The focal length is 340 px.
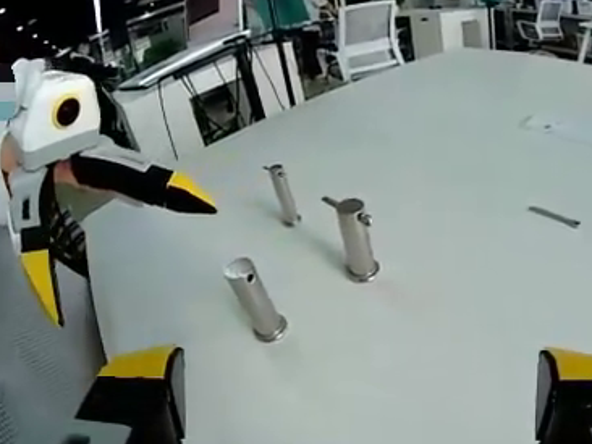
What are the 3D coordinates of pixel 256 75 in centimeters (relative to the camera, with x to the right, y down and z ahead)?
(-27.3, -93.0, 204.6)

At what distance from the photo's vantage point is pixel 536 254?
22.3cm

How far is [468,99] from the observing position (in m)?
0.52

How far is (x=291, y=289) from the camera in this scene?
271 mm

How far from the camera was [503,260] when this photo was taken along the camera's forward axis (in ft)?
0.75

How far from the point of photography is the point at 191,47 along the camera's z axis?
830 mm

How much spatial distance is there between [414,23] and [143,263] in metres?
3.58

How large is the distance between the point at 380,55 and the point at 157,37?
12.765 ft

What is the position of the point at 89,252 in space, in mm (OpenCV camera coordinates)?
(-287, 45, 412)

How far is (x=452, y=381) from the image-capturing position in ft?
0.56

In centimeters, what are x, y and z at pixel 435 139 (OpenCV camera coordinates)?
(18.6, -11.0, 42.4)

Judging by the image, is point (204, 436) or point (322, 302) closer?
point (204, 436)

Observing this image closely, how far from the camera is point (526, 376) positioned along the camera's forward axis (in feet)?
0.50

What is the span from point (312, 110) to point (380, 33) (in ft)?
6.31

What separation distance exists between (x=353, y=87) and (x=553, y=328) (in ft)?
2.17

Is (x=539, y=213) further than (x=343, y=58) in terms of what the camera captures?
No

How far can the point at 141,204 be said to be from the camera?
0.28 m

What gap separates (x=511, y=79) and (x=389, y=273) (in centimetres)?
59.9

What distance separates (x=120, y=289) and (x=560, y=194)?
46.2 cm

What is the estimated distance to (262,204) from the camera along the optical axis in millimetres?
394

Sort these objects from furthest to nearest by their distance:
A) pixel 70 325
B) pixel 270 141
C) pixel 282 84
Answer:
pixel 282 84, pixel 270 141, pixel 70 325

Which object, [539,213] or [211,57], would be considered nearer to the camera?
[539,213]

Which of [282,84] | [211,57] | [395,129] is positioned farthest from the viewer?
[282,84]
